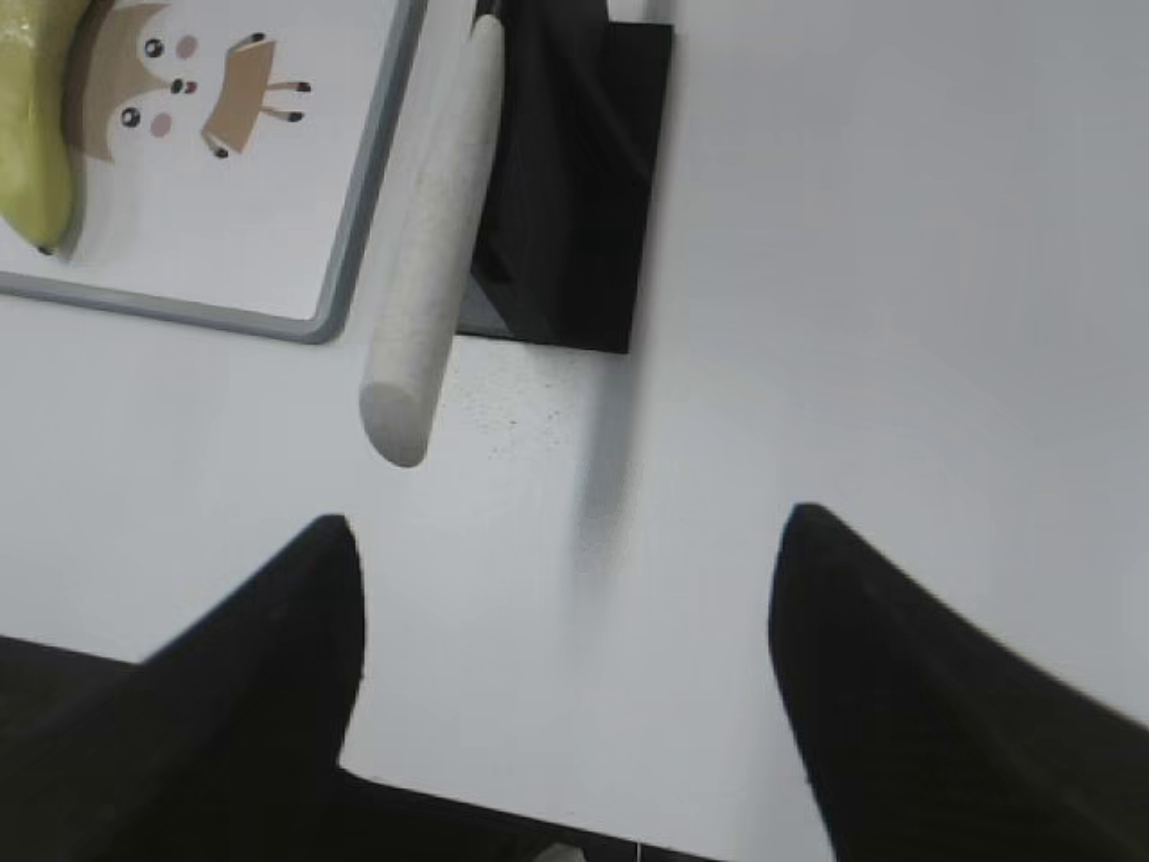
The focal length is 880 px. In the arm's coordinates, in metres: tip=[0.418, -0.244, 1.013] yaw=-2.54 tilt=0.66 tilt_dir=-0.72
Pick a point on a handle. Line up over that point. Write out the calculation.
Handle: pixel (417, 324)
Going straight down, the gripper lands at: (671, 582)
Error right in the picture ≈ -0.056 m
Error up in the picture ≈ 0.067 m
Picture right, in the arm's axes = (cos(yaw), sin(yaw)) = (cos(-2.54), sin(-2.54)) = (-0.824, -0.566)
Picture up, in the arm's axes = (-sin(yaw), cos(yaw)) = (0.566, -0.824)
Move = error right * picture right + error up * picture up = -0.056 * (-0.824, -0.566) + 0.067 * (0.566, -0.824) = (0.084, -0.024) m
New position = tip + move = (0.418, -0.244) + (0.084, -0.024) = (0.502, -0.268) m
Length of the move = sqrt(0.084^2 + (-0.024)^2) = 0.087 m
Lined up before the move (within 0.02 m)? 0.087 >= 0.02, so no
